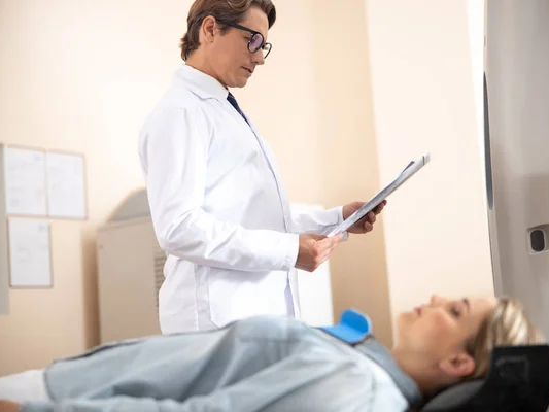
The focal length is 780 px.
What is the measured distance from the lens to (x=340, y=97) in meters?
3.66

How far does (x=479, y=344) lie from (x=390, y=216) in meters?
2.05

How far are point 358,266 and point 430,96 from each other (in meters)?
0.84

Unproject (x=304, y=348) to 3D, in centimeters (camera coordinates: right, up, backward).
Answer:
(4, -20, -111)

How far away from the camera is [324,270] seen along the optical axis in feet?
10.7

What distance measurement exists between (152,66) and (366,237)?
1.30 metres

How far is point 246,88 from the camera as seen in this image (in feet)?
13.2

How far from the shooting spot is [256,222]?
1683 millimetres

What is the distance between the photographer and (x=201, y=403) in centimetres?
106

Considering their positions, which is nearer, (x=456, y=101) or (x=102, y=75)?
(x=456, y=101)

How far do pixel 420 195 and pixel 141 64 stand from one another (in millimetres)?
1496

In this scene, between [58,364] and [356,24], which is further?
[356,24]

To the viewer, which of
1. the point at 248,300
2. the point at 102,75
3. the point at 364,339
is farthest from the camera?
the point at 102,75

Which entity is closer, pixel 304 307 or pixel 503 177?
pixel 503 177

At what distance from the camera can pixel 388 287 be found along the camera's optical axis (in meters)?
3.28

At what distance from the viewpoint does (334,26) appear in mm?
3695

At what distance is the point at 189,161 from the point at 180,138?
0.06 metres

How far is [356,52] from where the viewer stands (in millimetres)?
3580

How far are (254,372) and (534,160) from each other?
0.85 metres

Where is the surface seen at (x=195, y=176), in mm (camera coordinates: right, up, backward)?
(-155, 57, -1535)

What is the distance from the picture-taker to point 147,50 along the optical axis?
3.73 m

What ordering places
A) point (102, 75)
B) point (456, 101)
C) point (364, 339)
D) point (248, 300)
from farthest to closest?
point (102, 75), point (456, 101), point (248, 300), point (364, 339)

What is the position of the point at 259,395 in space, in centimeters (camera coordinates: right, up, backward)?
(-2, -26, -106)
